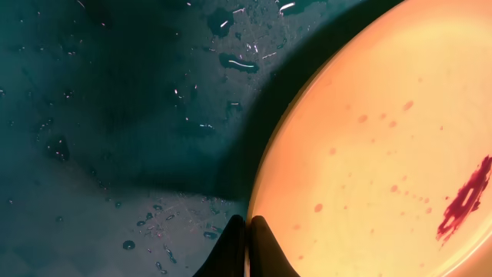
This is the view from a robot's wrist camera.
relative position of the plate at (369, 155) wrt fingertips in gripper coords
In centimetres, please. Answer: 5.3 cm to the right, 1.9 cm up, 2.3 cm forward.
